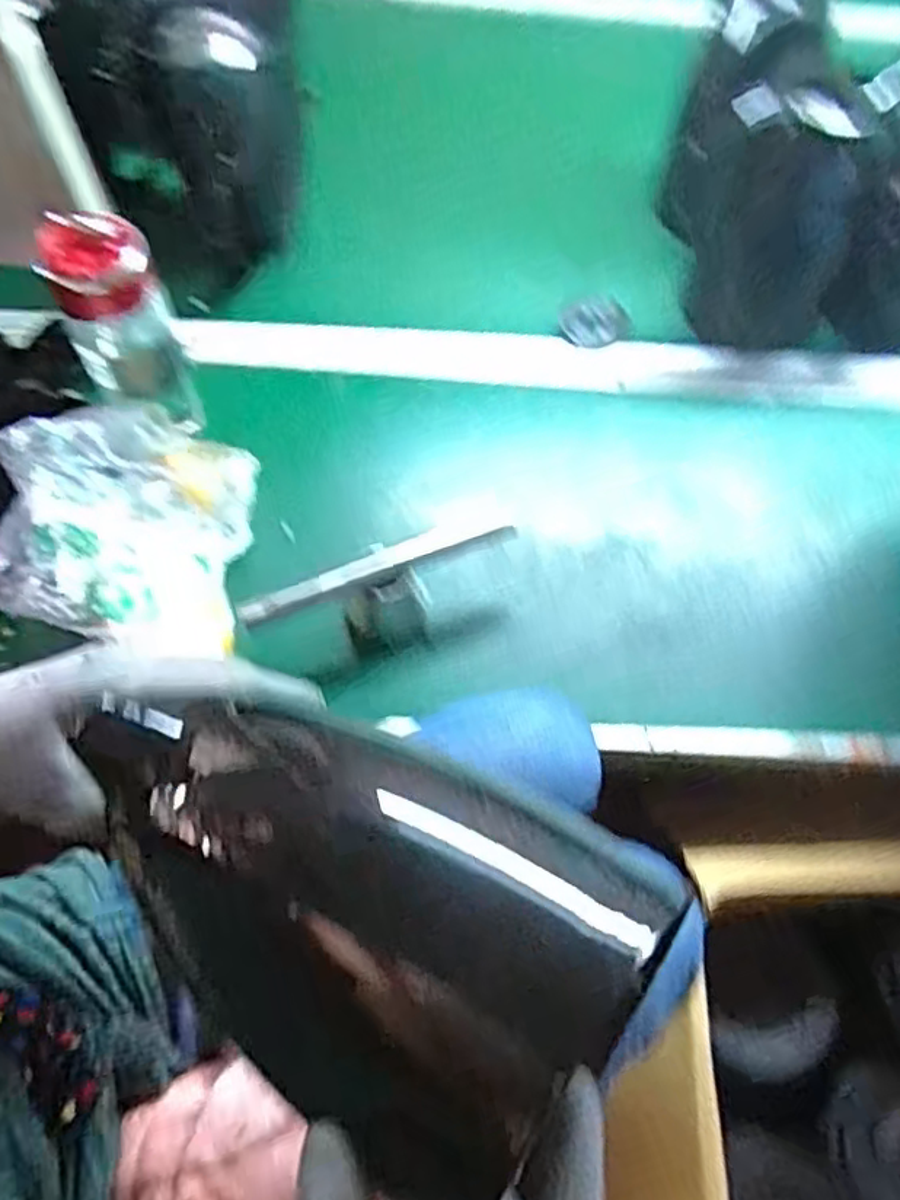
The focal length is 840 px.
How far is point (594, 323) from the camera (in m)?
0.773
